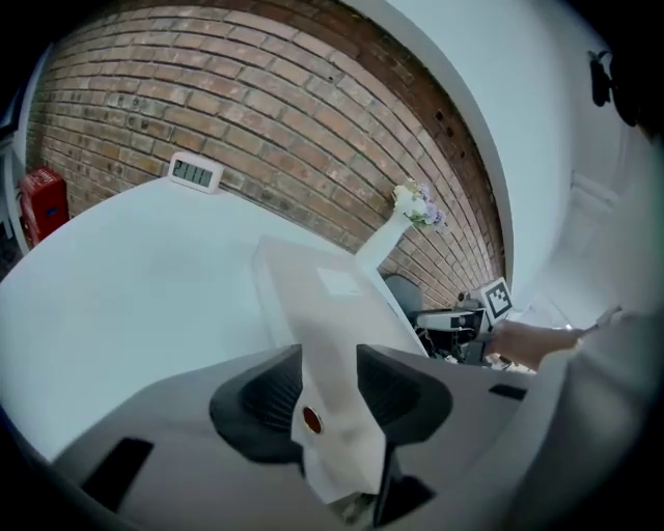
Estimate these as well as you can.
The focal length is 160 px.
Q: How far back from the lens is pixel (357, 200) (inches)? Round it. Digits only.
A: 21
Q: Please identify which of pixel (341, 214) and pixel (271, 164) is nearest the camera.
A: pixel (271, 164)
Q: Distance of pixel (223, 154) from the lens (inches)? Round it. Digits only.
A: 14
